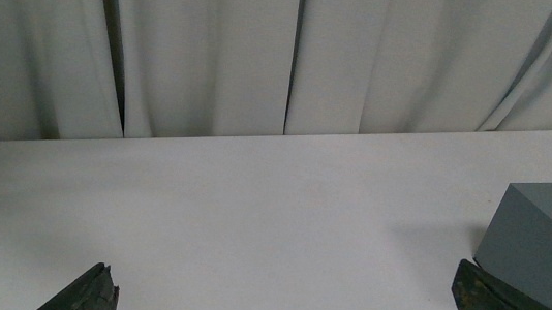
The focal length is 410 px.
Operator: Tell me the sideways offset of the gray cube relative to the end effector.
A) 20.6 cm right
B) 20.6 cm left
Robot: A
Operator: Would moving the gripper 13 cm in its pointing direction leave it still before the gray cube?
A) Yes
B) No
Robot: A
